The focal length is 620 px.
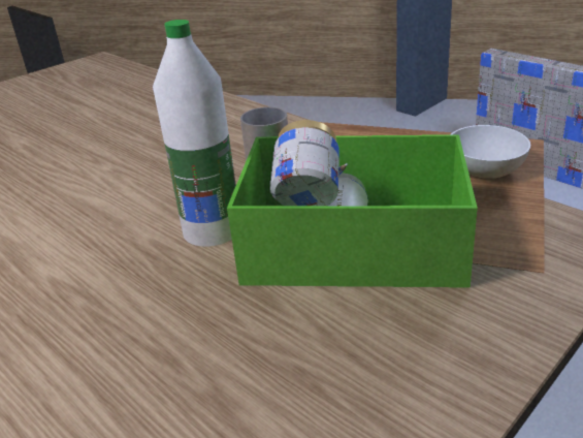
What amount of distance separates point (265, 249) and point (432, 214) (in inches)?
8.41

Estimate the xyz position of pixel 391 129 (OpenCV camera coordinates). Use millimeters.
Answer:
(195, -174, 1186)

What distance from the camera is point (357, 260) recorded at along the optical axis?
77.6cm

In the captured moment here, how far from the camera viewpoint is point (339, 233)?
0.757 meters

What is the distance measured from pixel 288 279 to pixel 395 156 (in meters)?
0.253

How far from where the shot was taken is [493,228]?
88.0 cm

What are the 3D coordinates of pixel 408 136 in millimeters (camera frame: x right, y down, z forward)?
(170, -119, 884)

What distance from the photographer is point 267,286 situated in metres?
0.816

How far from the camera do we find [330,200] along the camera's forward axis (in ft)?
2.631

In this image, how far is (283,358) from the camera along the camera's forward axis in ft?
2.316

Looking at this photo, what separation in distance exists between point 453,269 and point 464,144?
0.362 metres

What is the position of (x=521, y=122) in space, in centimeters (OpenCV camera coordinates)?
(103.3, -43.3, 268.9)

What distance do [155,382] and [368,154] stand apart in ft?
1.432

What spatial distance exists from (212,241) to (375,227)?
0.265 m

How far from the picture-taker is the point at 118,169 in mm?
1131

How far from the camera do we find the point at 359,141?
89.8cm

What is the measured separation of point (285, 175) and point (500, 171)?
15.41 inches

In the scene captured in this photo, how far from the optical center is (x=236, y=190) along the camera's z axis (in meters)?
0.791
